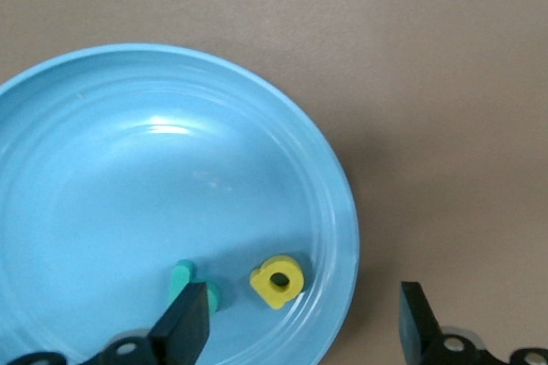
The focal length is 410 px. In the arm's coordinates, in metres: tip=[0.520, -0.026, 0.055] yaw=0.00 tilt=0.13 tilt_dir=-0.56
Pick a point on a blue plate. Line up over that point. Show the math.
Blue plate: at (81, 201)
Where the gripper would land: (298, 243)
Gap right in the image ≈ -0.107 m
Gap up in the image ≈ 0.028 m
Image right, in the arm's axes = (cos(yaw), sin(yaw)) = (cos(0.00), sin(0.00)) = (1.000, 0.000)
Image up, in the arm's axes = (-sin(yaw), cos(yaw)) = (0.000, 1.000)
Move = gap right × image right + gap up × image up = -0.107 × (1.000, 0.000) + 0.028 × (0.000, 1.000) = (-0.107, 0.028) m
New position = tip + move = (0.520, -0.026) + (-0.107, 0.028) = (0.413, 0.002) m
Distance to move = √((-0.107)² + 0.028²) = 0.111 m
Lined up already (within 0.02 m)? 0.111 ≥ 0.02, so no
